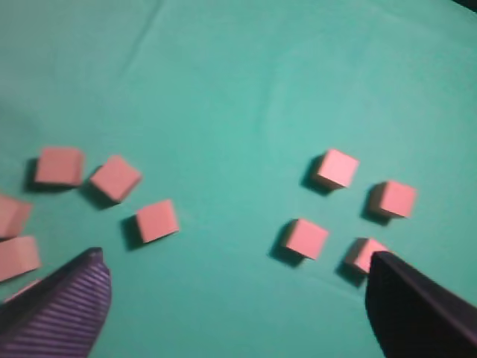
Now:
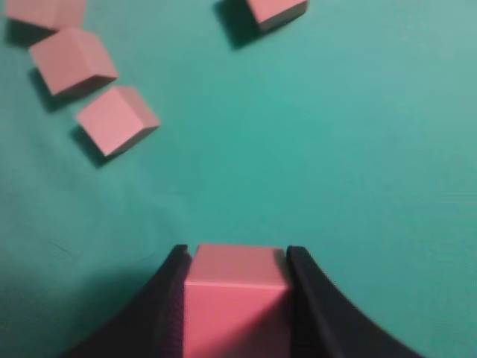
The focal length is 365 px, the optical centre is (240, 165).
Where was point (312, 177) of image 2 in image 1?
[179, 338]
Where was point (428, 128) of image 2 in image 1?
[253, 303]
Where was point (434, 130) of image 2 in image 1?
[256, 305]
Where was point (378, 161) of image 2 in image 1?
[223, 326]
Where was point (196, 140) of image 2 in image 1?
hidden
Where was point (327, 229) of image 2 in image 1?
out of view
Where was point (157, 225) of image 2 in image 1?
out of view
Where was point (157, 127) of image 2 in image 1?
hidden
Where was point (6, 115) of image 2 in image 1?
out of view
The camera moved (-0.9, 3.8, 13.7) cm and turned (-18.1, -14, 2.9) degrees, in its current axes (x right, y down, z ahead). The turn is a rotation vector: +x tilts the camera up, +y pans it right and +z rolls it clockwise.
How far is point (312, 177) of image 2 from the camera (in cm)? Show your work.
Same point in image 1: (179, 338)
Lens distortion: small
Without the rotation = (179, 338) rotated by (18.1, 14, -2.9) degrees = (276, 211)
Parallax in x = 276 − 312 = -36 px
Pixels from centre = 276 − 240 = 36 px
Depth = (focal length × move right − pixels from centre × move ahead) / parallax = (365 × (-0.9) − 36 × 13.7) / (-36) = (-328.5 − 493.2) / (-36) = -821.7 / (-36) = 22.8 cm
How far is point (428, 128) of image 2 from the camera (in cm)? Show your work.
Same point in image 1: (253, 303)
Lens distortion: small
Without the rotation = (253, 303) rotated by (18.1, 14, -2.9) degrees = (346, 181)
Parallax in x = 346 − 428 = -82 px
Pixels from centre = 346 − 240 = 106 px
Depth = (focal length × move right − pixels from centre × move ahead) / parallax = (365 × (-0.9) − 106 × 13.7) / (-82) = (-328.5 − 1452.2) / (-82) = -1780.7 / (-82) = 21.7 cm
